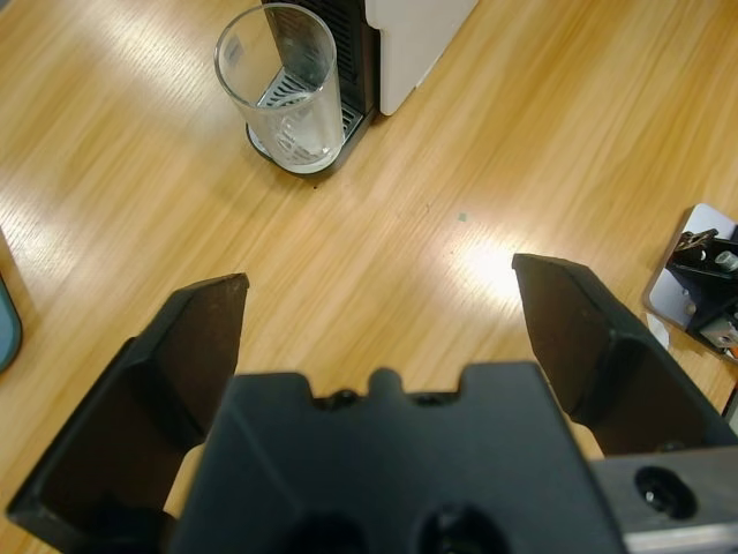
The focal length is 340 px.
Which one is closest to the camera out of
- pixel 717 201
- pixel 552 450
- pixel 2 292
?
pixel 552 450

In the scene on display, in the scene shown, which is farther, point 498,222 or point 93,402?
point 498,222

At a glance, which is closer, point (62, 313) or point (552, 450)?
point (552, 450)

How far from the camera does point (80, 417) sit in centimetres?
6.1

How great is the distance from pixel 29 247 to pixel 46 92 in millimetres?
155

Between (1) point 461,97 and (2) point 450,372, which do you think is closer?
(2) point 450,372

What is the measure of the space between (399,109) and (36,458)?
17.14 inches

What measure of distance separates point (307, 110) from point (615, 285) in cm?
28.4

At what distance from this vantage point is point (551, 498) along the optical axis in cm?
4.2

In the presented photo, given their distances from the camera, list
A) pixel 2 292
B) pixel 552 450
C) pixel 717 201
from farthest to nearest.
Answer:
pixel 717 201
pixel 2 292
pixel 552 450

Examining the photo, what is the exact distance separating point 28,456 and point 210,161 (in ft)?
0.965

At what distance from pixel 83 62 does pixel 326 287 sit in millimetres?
328

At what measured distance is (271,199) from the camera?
305 mm

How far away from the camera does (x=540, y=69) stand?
1.058 ft

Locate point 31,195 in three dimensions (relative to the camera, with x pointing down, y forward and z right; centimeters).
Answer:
(-9.4, 30.4, -31.5)

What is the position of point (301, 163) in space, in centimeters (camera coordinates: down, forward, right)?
(-10.4, 26.2, -5.8)

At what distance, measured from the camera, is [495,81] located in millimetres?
321

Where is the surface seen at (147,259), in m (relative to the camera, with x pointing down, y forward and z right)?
(-0.035, 0.297, -0.200)

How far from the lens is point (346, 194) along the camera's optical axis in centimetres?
30.6

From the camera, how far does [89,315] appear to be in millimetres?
291

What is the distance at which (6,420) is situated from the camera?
27.9 cm

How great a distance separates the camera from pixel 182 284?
295 millimetres

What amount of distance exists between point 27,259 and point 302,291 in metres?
0.248
